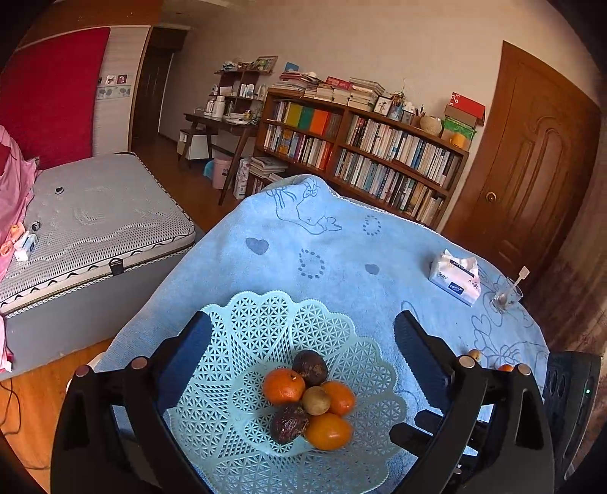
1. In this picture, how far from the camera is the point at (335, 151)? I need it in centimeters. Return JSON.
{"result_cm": 152}
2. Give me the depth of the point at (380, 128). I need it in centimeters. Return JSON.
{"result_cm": 130}
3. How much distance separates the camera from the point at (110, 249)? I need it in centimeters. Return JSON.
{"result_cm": 71}
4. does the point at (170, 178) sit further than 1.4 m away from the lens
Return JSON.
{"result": true}
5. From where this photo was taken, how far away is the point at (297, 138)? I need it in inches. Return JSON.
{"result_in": 68}
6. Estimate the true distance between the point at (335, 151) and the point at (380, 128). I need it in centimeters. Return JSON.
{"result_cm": 36}
